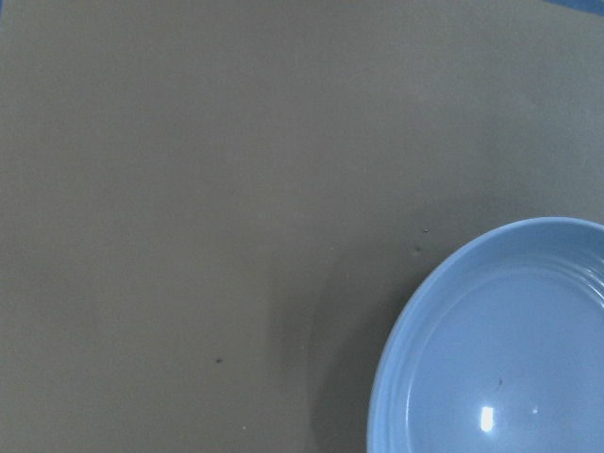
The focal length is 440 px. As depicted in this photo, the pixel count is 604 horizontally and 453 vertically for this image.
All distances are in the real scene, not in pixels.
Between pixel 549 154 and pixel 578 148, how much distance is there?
2.1 centimetres

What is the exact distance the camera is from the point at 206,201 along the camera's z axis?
203 mm

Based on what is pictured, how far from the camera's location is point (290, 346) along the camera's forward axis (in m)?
0.208

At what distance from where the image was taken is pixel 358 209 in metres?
0.221

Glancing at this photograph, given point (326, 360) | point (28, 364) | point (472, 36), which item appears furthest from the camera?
point (472, 36)

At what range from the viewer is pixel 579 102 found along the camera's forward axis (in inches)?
10.18

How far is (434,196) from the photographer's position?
0.759ft

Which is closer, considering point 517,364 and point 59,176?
point 59,176

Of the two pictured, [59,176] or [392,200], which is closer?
[59,176]

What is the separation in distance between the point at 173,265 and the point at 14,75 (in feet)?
0.347

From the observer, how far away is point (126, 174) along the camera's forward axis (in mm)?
195

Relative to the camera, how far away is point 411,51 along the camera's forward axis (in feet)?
0.768

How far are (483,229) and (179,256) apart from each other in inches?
6.25

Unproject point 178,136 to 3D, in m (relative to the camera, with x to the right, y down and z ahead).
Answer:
(-0.057, -0.043, 0.202)

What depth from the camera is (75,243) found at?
18.9cm

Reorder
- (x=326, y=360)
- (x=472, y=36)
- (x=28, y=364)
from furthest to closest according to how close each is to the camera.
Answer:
1. (x=472, y=36)
2. (x=326, y=360)
3. (x=28, y=364)

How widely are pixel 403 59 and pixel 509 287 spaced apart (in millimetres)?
131

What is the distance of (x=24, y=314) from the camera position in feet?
0.596

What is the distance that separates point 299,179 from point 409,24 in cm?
10.6

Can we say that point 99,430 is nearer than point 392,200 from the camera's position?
Yes

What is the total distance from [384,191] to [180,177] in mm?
101

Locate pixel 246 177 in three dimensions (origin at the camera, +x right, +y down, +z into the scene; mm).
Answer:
(-26, -24, 208)

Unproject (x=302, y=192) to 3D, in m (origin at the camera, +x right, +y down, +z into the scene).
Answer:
(0.000, -0.018, 0.214)
